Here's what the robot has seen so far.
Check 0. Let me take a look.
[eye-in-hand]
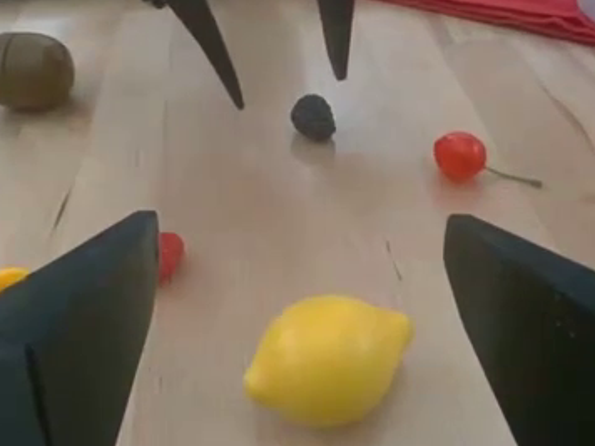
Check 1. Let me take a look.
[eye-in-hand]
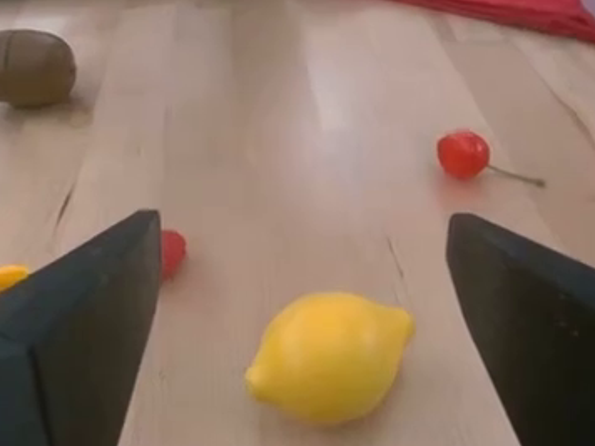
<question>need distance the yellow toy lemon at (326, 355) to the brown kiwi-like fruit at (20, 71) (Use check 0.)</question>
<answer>Best guess: 262 millimeters.</answer>
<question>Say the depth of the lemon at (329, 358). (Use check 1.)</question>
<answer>Somewhere near 177 millimeters.</answer>
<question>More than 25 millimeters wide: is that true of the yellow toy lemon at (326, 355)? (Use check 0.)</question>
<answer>yes</answer>
